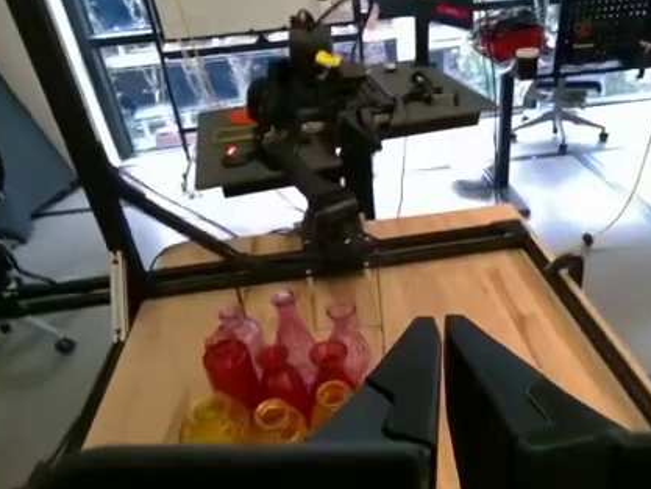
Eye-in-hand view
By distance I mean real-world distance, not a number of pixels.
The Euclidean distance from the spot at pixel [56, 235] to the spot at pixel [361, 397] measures 3.419 m.
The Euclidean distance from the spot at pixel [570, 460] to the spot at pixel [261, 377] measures 0.569 m.
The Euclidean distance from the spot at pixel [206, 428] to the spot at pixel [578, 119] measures 3.697 m.
